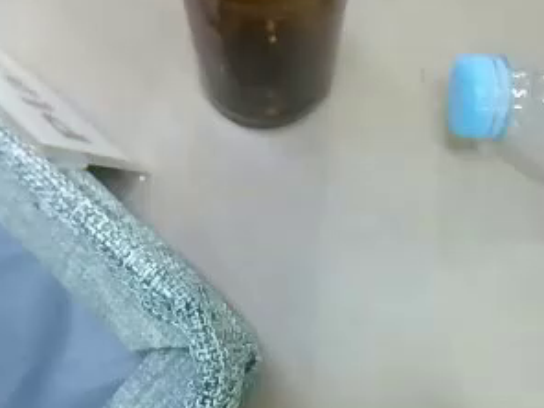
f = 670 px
Question: How far is pixel (214,318) from where the picture was taken?
Options: 0.341 m | 0.173 m
Answer: 0.173 m

Question: How far is pixel (473,294) from where the picture was taken?
Options: 0.257 m | 0.969 m | 0.132 m | 0.499 m
Answer: 0.257 m

Question: How far is pixel (30,190) from where the picture was taken?
Options: 0.175 m | 0.095 m
Answer: 0.175 m

Question: How far is pixel (478,311) from where the picture was taken?
Options: 0.255 m | 0.149 m | 0.437 m | 0.087 m
Answer: 0.255 m

